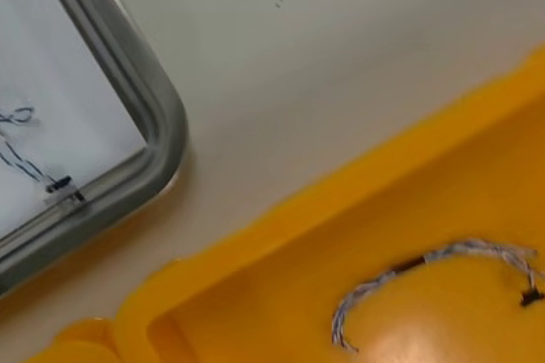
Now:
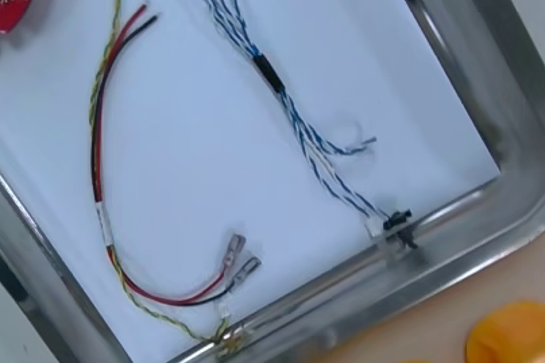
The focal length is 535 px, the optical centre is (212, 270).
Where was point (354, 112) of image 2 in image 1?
[18, 86]
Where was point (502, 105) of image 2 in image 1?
[136, 83]
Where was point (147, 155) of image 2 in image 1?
out of view
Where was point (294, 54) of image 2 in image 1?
out of view
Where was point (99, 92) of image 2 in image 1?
out of view
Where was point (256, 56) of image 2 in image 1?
out of view
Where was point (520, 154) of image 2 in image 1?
[156, 126]
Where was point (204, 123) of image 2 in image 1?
out of view
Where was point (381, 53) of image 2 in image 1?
[37, 35]
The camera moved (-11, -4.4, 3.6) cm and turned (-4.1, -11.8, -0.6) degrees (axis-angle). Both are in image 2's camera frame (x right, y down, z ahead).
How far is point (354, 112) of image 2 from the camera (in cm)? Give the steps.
Match in image 1: (18, 86)
Lens distortion: small
Without the rotation = (18, 86) rotated by (4.1, 11.8, 0.6) degrees = (134, 51)
Parallax in x = 134 - 354 = -220 px
Pixels from centre = 134 - 212 = -78 px
Depth = (focal length · move right - pixels from centre · move ahead) / parallax = (535 · (-11) - (-78) · 3.6) / (-220) = (-5885 - (-280.8)) / (-220) = -5604.2 / (-220) = 25.5 cm
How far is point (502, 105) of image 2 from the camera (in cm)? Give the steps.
Match in image 1: (136, 83)
Lens distortion: small
Without the rotation = (136, 83) rotated by (4.1, 11.8, 0.6) degrees = (248, 40)
Parallax in x = 248 - 502 = -254 px
Pixels from centre = 248 - 212 = 36 px
Depth = (focal length · move right - pixels from centre · move ahead) / parallax = (535 · (-11) - 36 · 3.6) / (-254) = (-5885 - 129.6) / (-254) = -6014.6 / (-254) = 23.7 cm
